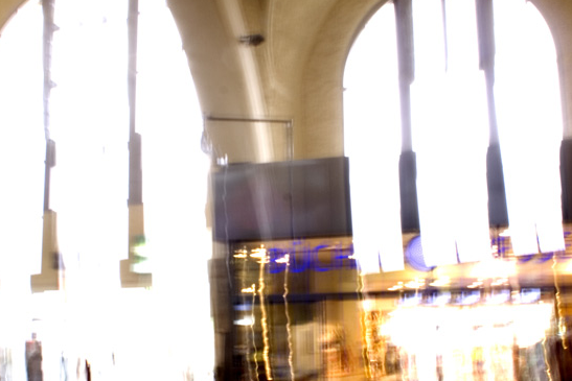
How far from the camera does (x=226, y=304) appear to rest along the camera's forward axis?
27.1 feet

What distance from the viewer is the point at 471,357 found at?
957 cm

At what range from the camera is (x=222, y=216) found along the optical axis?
8147 mm

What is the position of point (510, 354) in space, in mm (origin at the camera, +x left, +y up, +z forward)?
(-2813, -2060, 9604)

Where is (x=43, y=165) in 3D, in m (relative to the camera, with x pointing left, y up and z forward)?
(3.82, 0.39, 11.83)

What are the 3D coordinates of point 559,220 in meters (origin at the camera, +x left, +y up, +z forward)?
(-2.44, -0.27, 6.87)

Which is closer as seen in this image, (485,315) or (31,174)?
(485,315)

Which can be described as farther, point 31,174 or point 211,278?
point 31,174

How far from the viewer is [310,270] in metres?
8.24

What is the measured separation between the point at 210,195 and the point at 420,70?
276 cm

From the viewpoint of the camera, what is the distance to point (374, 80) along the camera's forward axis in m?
8.90

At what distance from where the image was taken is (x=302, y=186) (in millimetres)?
8204

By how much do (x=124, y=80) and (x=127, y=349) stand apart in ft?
12.5

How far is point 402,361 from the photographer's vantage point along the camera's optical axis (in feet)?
30.7

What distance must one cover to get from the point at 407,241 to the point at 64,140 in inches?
253

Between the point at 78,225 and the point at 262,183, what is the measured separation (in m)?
5.54

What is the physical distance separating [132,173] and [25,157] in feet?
5.17

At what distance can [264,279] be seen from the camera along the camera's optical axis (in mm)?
8133

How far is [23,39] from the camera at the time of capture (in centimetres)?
1017

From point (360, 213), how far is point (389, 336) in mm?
2019
